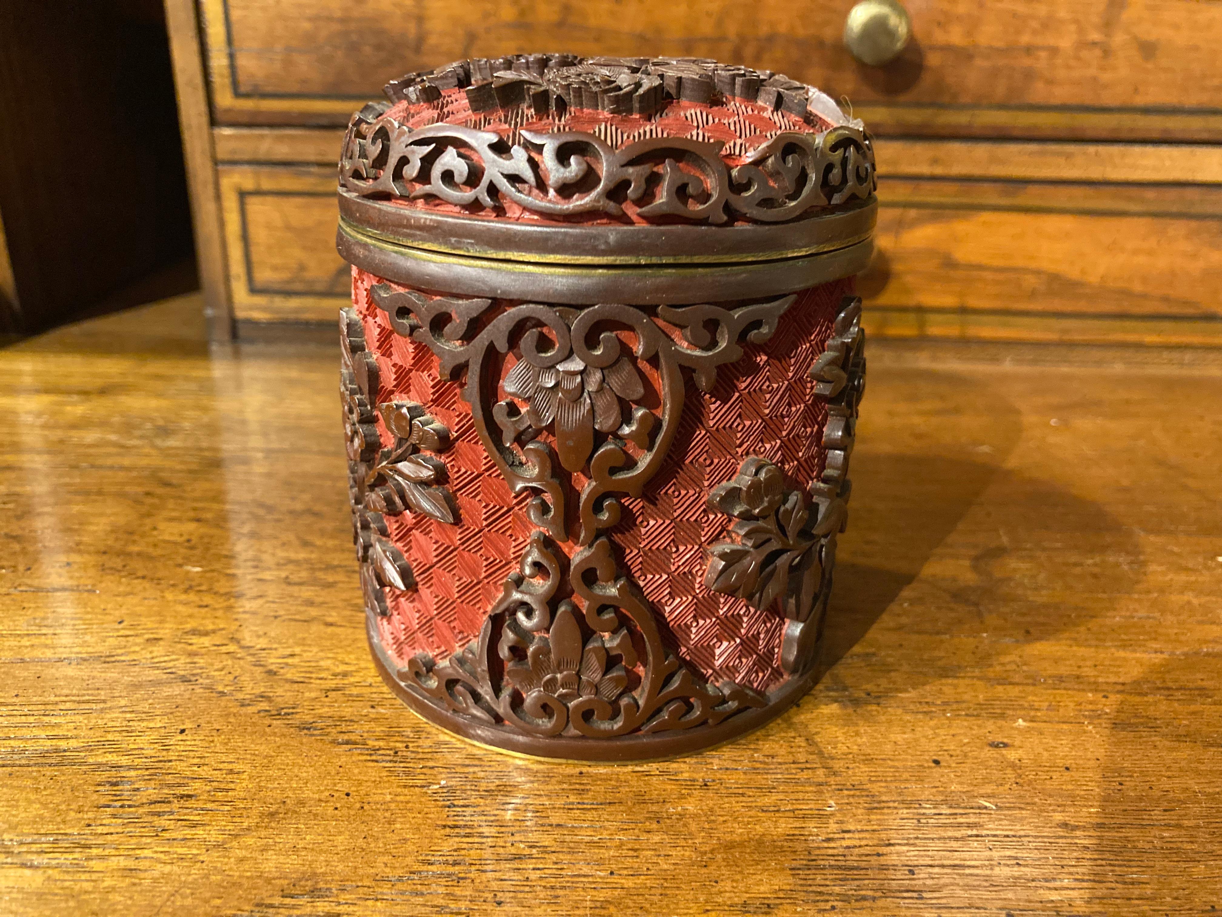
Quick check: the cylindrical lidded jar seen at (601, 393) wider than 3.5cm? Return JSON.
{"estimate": true}
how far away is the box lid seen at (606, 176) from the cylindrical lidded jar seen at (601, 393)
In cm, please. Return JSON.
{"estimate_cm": 3.4}
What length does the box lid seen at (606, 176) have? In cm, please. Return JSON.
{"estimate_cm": 8.4}
